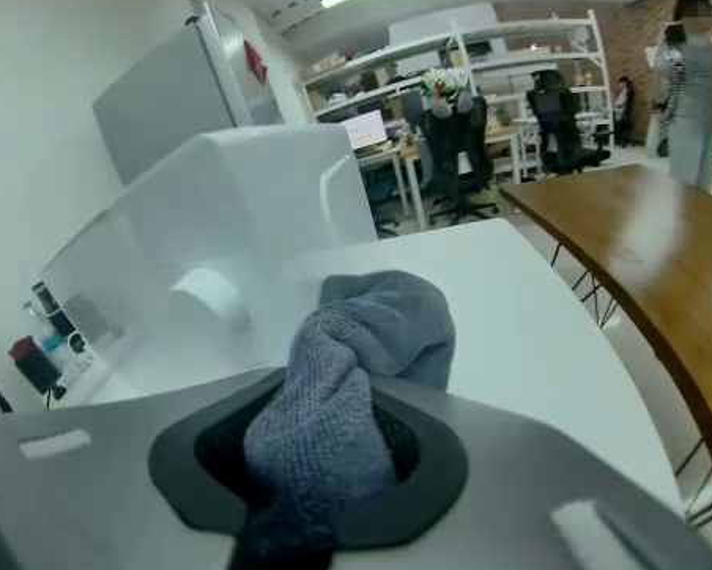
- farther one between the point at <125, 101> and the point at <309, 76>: the point at <309, 76>
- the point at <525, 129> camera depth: 2.0 metres
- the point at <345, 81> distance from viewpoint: 2.4 metres
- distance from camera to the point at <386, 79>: 2.2 metres
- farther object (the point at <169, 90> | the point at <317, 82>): the point at <317, 82>
